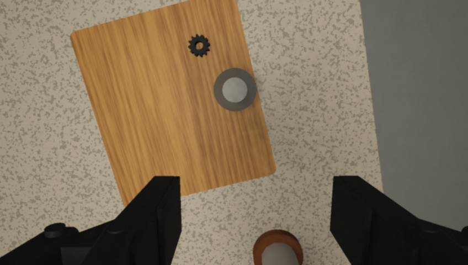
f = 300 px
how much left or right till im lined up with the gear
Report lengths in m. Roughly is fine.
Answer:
Left by 0.07 metres
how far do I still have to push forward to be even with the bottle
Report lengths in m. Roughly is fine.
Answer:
0.25 metres
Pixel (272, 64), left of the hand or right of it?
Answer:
Right
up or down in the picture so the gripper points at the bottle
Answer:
Up
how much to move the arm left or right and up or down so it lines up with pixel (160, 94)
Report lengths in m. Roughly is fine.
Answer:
Left by 0.13 metres and up by 0.02 metres
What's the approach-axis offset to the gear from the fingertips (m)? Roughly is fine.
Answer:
0.38 metres
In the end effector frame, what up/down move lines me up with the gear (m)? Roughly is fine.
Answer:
Up by 0.11 metres
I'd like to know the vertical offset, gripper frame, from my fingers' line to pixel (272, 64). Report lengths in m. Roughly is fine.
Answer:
Up by 0.07 metres
